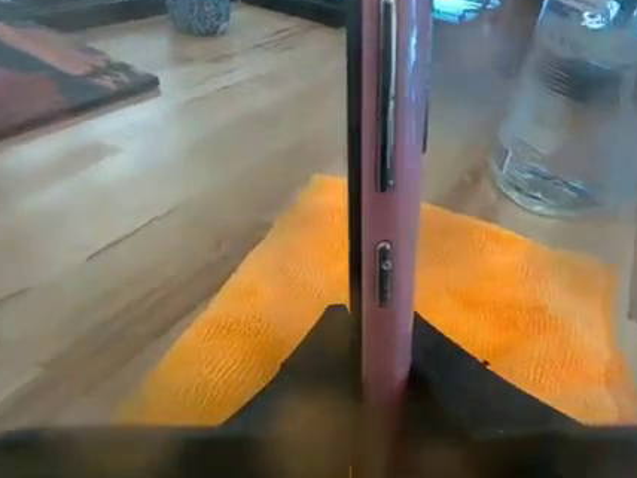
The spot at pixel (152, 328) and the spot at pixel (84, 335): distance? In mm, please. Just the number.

25

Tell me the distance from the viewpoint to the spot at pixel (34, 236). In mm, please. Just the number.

229

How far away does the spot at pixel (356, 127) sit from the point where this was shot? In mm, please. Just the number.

67

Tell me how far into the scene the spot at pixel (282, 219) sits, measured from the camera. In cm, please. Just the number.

24.7

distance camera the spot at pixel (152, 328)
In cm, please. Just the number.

19.2

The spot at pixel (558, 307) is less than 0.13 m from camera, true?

Nope.

